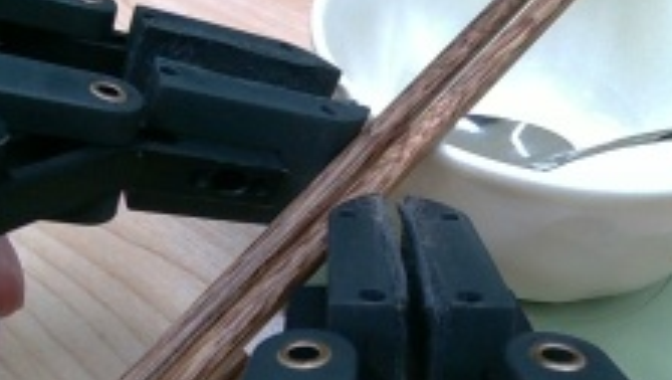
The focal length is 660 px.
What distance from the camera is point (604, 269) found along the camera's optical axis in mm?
137

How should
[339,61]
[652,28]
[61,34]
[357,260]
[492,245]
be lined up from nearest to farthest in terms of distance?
[357,260]
[61,34]
[492,245]
[339,61]
[652,28]

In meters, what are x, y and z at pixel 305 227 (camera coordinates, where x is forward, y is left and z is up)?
(0.103, 0.005, -0.006)

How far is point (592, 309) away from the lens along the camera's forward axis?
17.3 cm

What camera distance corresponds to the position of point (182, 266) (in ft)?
0.638

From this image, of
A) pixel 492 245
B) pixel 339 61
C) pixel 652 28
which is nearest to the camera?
pixel 492 245

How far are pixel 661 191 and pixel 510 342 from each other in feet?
0.192

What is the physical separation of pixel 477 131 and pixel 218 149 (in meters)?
0.121

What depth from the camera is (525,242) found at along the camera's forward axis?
0.131 m

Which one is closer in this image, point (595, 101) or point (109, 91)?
point (109, 91)

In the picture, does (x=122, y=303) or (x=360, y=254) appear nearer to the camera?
(x=360, y=254)

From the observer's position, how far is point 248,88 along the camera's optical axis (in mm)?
100

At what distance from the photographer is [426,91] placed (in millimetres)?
125

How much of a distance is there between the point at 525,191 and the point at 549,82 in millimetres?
109

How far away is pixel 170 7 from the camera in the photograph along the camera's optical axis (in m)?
0.308

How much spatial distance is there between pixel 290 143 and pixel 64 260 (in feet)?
0.410

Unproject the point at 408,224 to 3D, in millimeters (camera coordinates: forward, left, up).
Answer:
(95, -10, -5)

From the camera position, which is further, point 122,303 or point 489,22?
point 122,303

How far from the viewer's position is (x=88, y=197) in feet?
0.279

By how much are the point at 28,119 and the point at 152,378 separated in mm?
37

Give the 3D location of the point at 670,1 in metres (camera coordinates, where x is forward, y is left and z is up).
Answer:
(0.190, -0.096, 0.054)

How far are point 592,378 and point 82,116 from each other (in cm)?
6.5

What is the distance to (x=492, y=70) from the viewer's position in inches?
5.17
